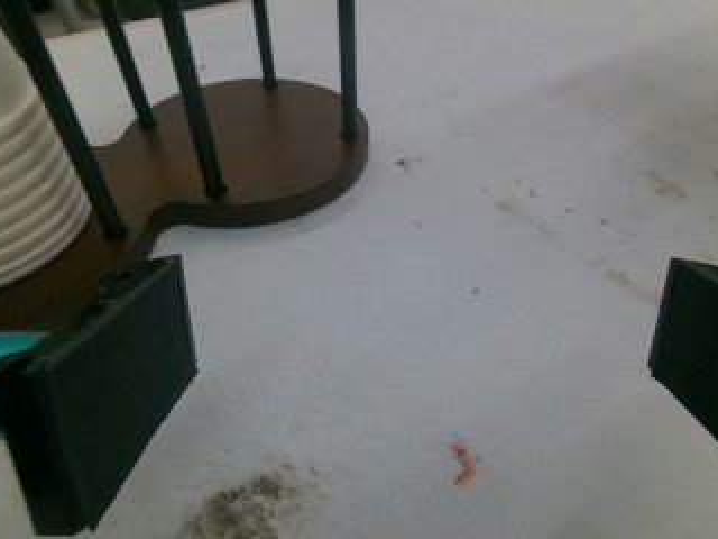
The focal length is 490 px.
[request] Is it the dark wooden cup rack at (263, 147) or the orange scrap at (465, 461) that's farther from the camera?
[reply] The dark wooden cup rack
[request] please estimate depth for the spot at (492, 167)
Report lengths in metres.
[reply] ~0.219m
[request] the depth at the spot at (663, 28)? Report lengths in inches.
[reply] ~14.5in
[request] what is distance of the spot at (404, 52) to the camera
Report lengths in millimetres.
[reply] ~319mm
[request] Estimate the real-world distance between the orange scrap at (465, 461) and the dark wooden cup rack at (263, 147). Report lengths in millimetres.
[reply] ~148mm
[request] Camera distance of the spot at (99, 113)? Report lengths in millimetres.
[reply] ~250mm
